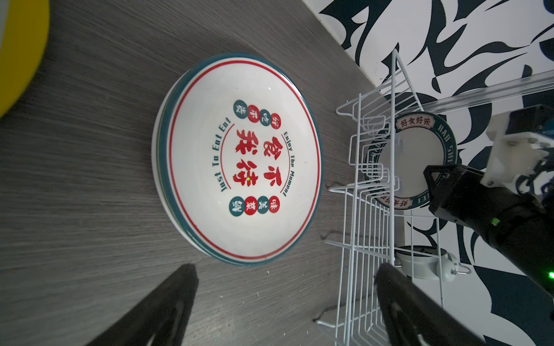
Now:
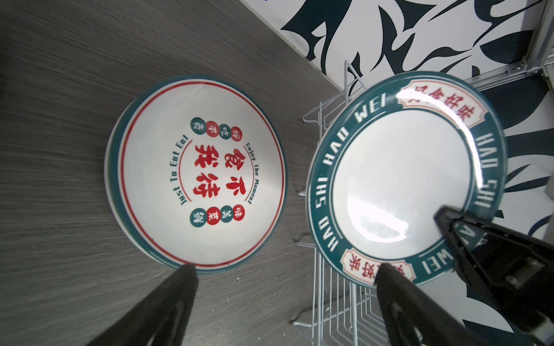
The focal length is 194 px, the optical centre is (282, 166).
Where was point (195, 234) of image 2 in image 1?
[233, 224]
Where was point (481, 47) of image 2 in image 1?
[541, 43]
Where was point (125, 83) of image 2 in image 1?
[171, 57]
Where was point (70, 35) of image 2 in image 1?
[120, 0]
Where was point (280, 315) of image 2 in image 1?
[304, 313]
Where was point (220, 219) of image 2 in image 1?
[256, 209]
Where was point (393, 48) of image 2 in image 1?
[438, 40]
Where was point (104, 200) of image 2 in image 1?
[147, 180]
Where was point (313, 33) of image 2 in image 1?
[353, 19]
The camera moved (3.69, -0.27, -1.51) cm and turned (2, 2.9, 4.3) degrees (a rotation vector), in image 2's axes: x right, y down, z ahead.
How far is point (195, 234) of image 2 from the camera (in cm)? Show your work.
In image 1: (233, 224)
Lens distortion: small
Without the rotation = (233, 224) rotated by (-2, -2.9, -4.3) degrees = (227, 236)
Disparity in x = 227 − 195 = 32 px
Pixels from centre = 227 − 282 = -55 px
Depth = (focal length × move right − pixels from centre × move ahead) ÷ disparity = (194 × 3.69 − (-55) × (-1.51)) ÷ 32 = (715.86 − 83.05) ÷ 32 = 632.81 ÷ 32 = 19.8 cm
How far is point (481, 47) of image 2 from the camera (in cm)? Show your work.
In image 1: (541, 43)
Lens distortion: small, but non-square pixels can throw off triangulation
Depth by eye ≈ 50.3 cm
